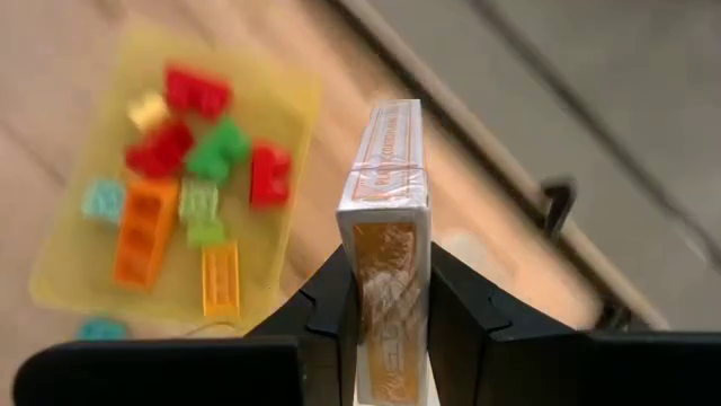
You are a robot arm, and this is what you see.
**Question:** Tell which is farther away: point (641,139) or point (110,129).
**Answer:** point (641,139)

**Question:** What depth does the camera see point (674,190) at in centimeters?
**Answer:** 171.7

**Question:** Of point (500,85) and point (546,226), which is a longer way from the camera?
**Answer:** point (500,85)

